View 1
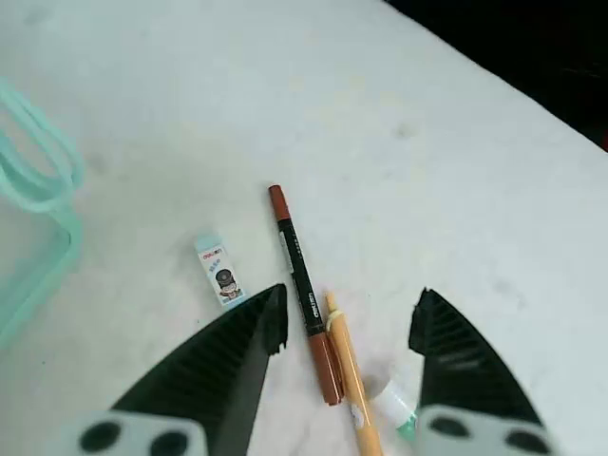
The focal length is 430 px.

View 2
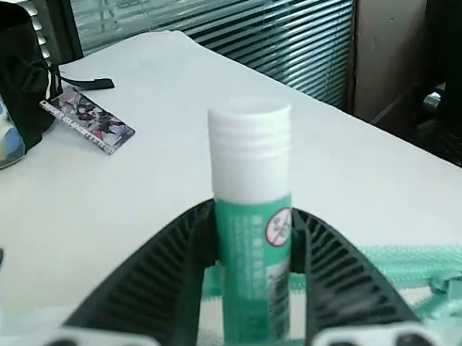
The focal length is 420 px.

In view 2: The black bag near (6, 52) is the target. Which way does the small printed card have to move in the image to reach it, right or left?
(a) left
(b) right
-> (a) left
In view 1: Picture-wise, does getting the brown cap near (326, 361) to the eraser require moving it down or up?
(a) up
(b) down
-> (a) up
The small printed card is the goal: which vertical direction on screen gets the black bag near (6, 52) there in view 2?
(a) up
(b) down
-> (b) down
